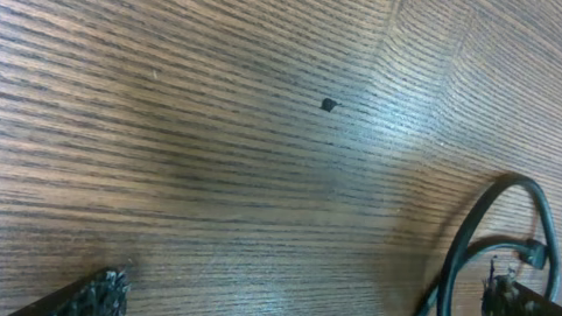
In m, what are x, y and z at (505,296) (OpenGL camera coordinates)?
(0.052, -0.032, -0.083)

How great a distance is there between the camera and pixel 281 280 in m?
0.135

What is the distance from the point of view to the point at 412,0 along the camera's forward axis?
4.89 inches

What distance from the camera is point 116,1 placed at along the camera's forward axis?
0.087 metres

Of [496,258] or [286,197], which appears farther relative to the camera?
[496,258]

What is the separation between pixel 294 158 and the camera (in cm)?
12.2

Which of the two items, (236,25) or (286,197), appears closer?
(236,25)

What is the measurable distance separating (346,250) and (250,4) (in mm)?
95

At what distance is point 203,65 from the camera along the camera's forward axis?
0.329 feet

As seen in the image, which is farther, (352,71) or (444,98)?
(444,98)

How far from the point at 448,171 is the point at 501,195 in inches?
1.97

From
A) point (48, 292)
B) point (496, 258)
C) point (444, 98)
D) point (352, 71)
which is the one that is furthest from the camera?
point (496, 258)

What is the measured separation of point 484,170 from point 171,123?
0.475 ft

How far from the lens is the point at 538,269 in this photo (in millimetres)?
234

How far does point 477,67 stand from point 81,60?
5.50 inches

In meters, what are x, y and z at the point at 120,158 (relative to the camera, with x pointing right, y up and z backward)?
(-0.040, 0.000, -0.098)

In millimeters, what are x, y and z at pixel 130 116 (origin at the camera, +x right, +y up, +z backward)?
(-37, 10, -96)

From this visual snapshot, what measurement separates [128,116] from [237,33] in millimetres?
35

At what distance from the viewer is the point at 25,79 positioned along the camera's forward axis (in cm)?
8.5

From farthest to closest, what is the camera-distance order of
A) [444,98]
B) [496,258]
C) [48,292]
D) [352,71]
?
[496,258] → [444,98] → [352,71] → [48,292]

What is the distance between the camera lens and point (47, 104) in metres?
0.088

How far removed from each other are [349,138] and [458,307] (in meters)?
0.134

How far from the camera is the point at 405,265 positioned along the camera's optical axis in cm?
16.6
